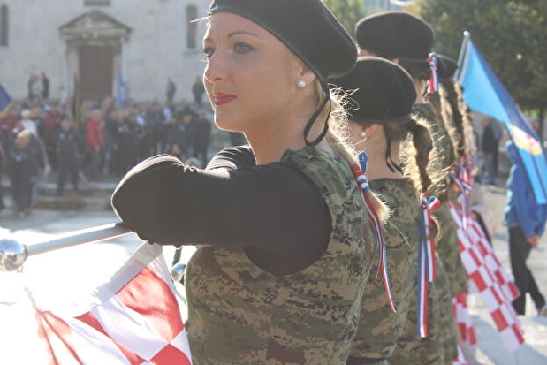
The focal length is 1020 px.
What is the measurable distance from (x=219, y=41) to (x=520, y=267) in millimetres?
7021

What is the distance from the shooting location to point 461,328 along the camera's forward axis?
656 centimetres

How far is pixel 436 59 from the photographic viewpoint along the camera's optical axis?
5873 millimetres

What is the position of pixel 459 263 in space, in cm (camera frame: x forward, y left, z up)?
(586, -108, -47)

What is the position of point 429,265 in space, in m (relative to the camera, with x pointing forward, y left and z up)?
(4.04, -0.62, -0.33)

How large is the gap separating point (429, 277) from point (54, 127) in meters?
23.4

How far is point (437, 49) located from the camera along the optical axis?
2749 cm

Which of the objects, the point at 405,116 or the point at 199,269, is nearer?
the point at 199,269

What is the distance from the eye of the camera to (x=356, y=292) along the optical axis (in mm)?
2196

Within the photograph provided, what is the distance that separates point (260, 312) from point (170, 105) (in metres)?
31.0

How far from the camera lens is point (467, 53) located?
301 inches

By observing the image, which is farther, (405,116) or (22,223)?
(22,223)

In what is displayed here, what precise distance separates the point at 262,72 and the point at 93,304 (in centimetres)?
63

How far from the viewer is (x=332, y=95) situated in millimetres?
2497

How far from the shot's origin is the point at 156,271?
239 cm

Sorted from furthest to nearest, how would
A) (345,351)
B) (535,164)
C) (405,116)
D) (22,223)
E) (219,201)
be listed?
1. (22,223)
2. (535,164)
3. (405,116)
4. (345,351)
5. (219,201)

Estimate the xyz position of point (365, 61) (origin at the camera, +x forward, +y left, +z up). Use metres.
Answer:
(3.79, -0.34, 0.45)

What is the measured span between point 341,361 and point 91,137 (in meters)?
23.0

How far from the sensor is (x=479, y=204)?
27.9 feet

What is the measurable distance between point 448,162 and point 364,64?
155 centimetres

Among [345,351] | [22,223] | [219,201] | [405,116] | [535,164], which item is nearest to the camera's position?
[219,201]

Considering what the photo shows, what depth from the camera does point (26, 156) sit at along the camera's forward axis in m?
20.3
